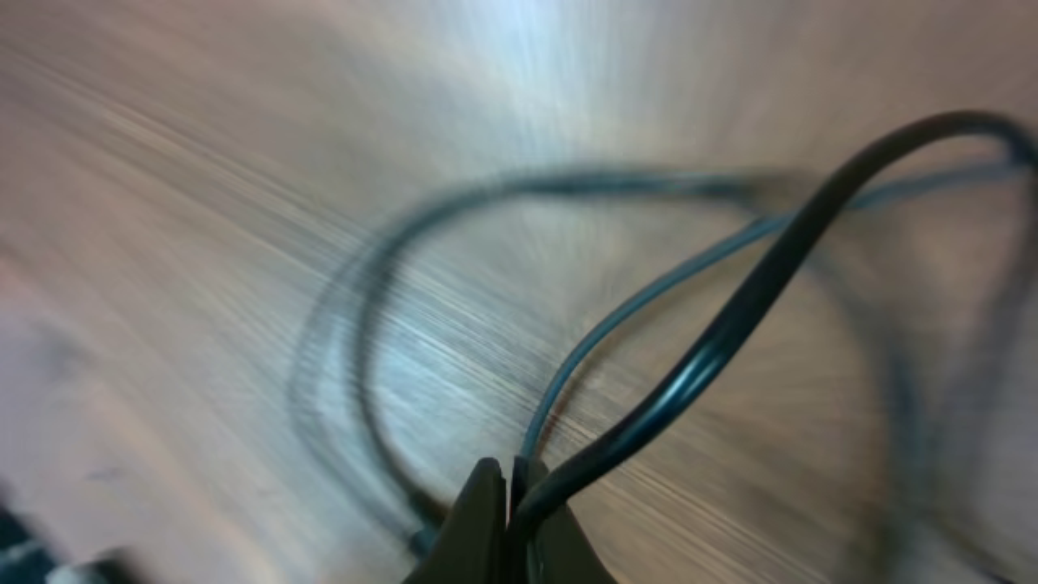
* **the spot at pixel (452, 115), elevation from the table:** 0 centimeters.
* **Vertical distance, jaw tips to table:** 9 centimeters.
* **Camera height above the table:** 17 centimeters.
